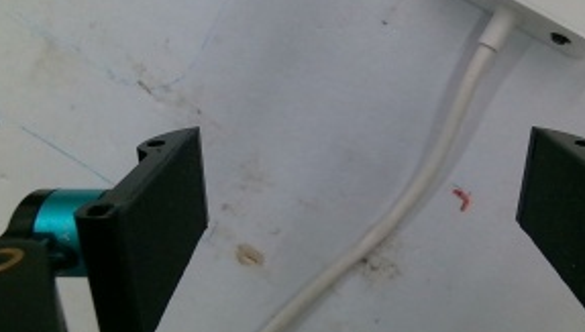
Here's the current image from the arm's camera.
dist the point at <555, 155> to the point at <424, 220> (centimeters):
12
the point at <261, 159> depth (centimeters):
23
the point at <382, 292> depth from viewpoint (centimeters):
22
